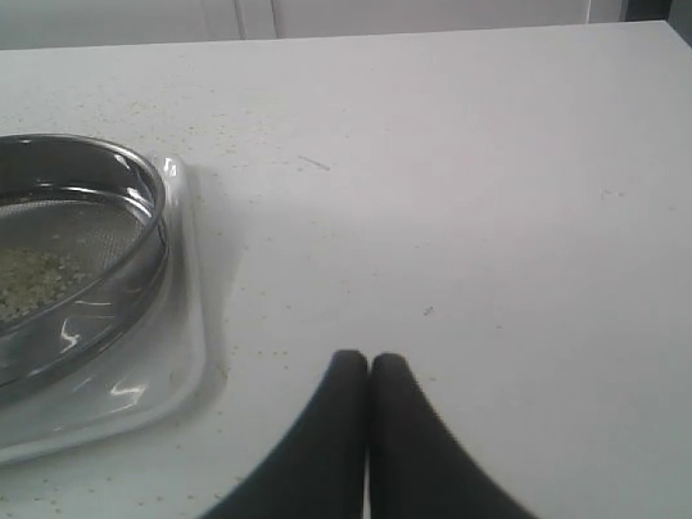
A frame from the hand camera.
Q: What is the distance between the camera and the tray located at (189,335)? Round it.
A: 35 centimeters
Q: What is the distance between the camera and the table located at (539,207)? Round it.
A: 42 centimeters
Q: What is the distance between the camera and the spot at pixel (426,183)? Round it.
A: 46 centimeters
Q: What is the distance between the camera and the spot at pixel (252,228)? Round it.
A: 43 centimeters
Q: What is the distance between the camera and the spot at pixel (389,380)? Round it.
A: 11 centimeters
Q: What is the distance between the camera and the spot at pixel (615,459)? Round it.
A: 28 centimeters
